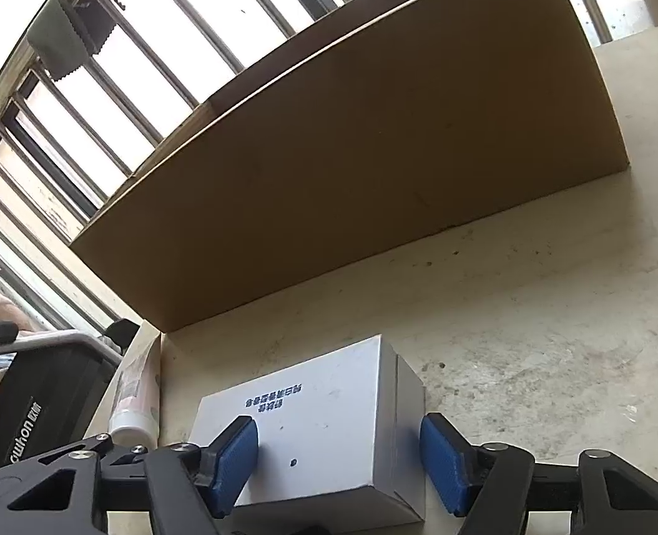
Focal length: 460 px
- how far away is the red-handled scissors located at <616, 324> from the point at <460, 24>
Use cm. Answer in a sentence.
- I can't see the red-handled scissors here.
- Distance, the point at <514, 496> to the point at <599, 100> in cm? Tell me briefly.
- 17.6 cm or so.
